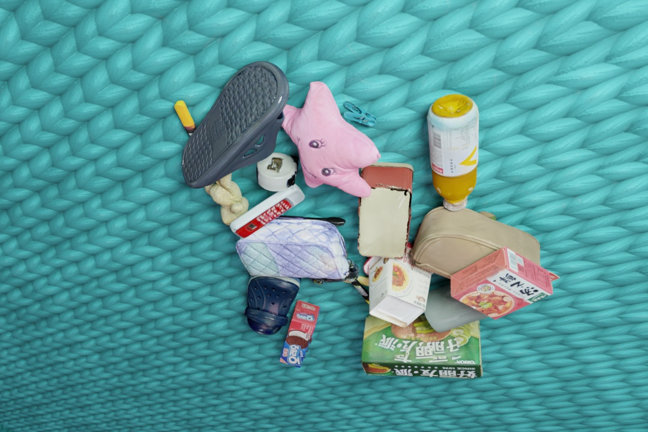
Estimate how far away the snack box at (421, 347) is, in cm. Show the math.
Edge pixels: (362, 344), (480, 348)
True span ≈ 24.6 cm
Span in pixels = √((480 - 362)² + (348 - 344)²) = 118 px
Focal length ≈ 550 px
Distance from the camera = focal length · true span / span in pixels = 550 · 24.6 / 118 = 114.7 cm
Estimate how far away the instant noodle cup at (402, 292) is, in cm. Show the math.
Edge pixels: (407, 249), (407, 325)
True span ≈ 13.9 cm
Span in pixels = 325 - 249 = 76 px
Distance from the camera = focal length · true span / span in pixels = 550 · 13.9 / 76 = 100.6 cm
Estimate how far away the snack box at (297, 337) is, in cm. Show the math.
Edge pixels: (309, 302), (290, 365)
True span ≈ 14.9 cm
Span in pixels = √((309 - 290)² + (365 - 302)²) = 66 px
Distance from the camera = focal length · true span / span in pixels = 550 · 14.9 / 66 = 124.2 cm
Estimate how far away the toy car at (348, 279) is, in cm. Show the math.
Edge pixels: (313, 282), (353, 261)
True span ≈ 8.8 cm
Span in pixels = √((353 - 313)² + (282 - 261)²) = 45 px
Distance from the camera = focal length · true span / span in pixels = 550 · 8.8 / 45 = 107.6 cm
